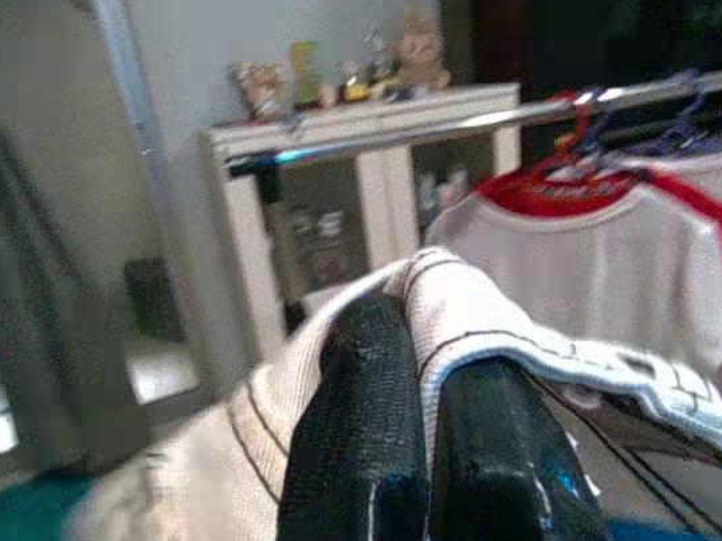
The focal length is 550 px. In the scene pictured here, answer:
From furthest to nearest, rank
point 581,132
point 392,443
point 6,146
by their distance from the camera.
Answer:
1. point 6,146
2. point 581,132
3. point 392,443

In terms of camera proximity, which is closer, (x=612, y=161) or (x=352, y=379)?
(x=352, y=379)

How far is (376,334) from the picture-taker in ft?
0.242

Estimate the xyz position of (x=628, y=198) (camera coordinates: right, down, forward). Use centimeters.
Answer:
(31.6, -8.5, 64.1)

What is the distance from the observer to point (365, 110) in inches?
42.18

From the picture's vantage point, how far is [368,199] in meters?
1.123

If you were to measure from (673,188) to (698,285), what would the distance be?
11.5 centimetres

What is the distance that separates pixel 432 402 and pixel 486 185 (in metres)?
0.666

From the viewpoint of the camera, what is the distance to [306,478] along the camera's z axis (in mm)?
62

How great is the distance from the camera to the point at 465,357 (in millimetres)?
75

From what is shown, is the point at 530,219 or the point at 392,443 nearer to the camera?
the point at 392,443

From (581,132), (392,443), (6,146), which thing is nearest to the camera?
(392,443)

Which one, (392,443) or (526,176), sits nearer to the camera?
(392,443)

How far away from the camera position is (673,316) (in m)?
0.649

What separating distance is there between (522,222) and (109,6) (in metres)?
0.889

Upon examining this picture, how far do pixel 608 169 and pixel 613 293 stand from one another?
154 mm

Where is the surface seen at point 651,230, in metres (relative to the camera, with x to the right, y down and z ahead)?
(0.342, -0.047, 0.638)

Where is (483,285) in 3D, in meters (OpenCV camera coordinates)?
(0.024, 0.003, 0.109)

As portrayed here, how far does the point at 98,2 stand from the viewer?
3.381 ft

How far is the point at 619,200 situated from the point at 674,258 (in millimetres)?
91

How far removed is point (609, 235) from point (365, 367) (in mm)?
664

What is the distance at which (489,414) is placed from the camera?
2.57 inches

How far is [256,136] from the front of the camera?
1.010 m
